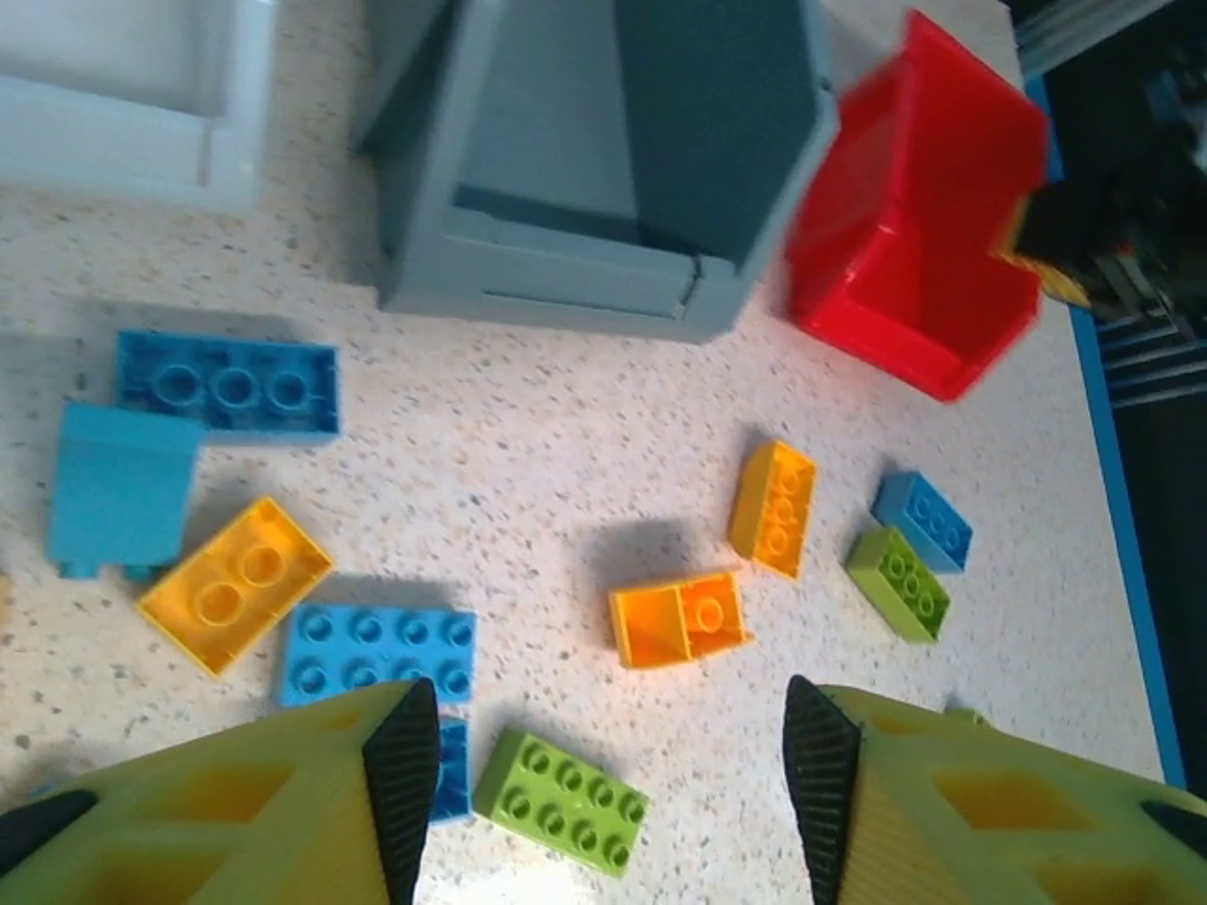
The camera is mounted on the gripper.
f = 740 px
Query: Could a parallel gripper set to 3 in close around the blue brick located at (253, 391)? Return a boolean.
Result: True
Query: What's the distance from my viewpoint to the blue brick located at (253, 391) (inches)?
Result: 9.2 in.
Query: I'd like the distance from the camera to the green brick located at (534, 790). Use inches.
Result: Looks like 10.4 in.
